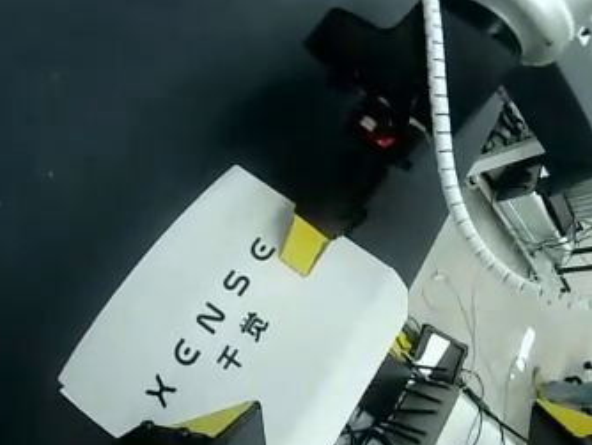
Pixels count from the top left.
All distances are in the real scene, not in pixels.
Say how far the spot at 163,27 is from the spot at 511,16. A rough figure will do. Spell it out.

thirty centimetres

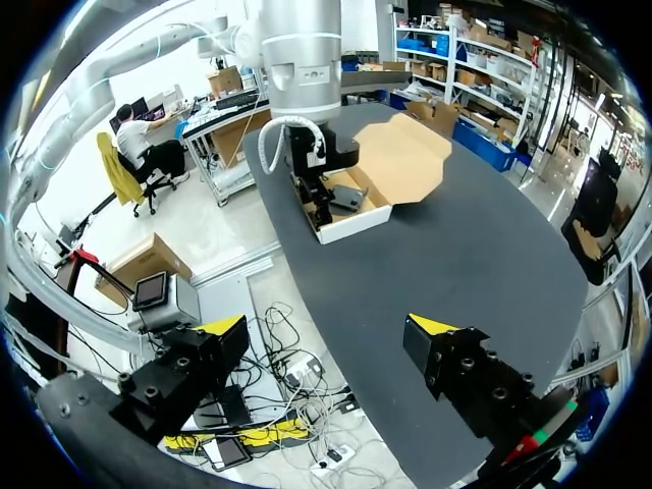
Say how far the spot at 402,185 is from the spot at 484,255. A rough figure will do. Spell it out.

twenty-two centimetres

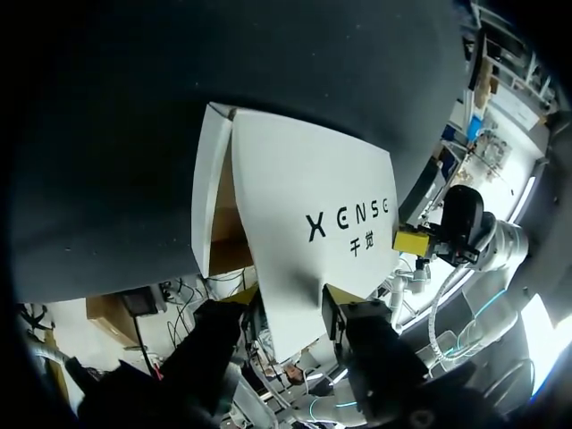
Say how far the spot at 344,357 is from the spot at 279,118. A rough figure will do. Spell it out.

twelve centimetres

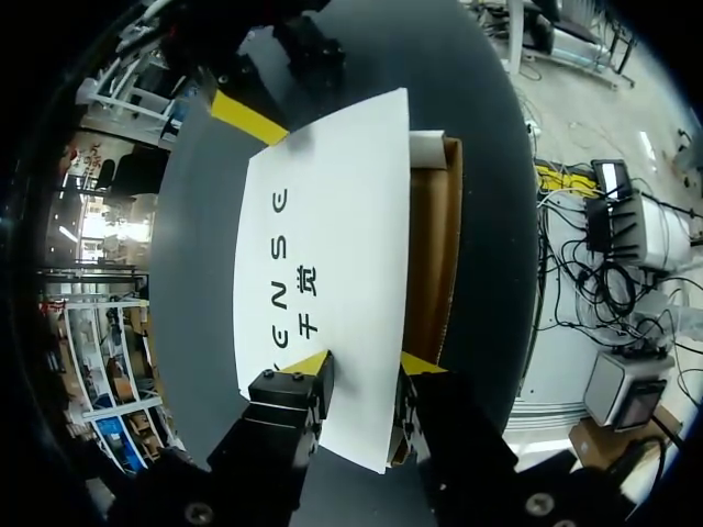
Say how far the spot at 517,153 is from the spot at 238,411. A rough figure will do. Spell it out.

thirty-nine centimetres

